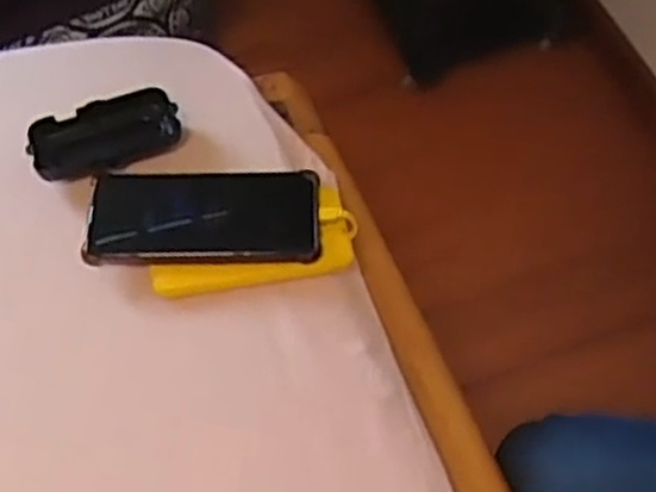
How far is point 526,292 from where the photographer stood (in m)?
1.254

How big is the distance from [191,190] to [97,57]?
173 mm

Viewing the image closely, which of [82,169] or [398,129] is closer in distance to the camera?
[82,169]

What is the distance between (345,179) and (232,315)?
16.0 cm

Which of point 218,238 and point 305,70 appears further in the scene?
point 305,70

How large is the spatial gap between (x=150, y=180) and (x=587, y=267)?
0.820 metres

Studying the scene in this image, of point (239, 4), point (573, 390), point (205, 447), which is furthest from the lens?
point (239, 4)

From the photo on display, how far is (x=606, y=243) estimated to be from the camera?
1285 mm

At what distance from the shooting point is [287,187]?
62.1 centimetres

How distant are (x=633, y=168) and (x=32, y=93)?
931mm

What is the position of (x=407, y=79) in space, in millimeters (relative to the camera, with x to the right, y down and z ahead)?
(121, -254, 1352)

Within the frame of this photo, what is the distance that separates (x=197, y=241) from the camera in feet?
1.954

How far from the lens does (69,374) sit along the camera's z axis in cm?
58.0

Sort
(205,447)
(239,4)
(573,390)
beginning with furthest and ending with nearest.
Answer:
(239,4)
(573,390)
(205,447)

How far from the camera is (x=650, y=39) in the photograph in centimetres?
134.3

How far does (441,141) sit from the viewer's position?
4.472 feet

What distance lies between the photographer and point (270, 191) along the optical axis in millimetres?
620

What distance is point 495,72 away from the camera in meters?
1.347

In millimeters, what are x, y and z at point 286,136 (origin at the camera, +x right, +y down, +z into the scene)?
(-32, -85, 682)

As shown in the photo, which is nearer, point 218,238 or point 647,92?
point 218,238

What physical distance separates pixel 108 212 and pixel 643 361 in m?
0.756

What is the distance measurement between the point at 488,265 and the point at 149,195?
768mm

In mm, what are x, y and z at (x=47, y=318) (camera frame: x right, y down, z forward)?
(-194, 50, 595)
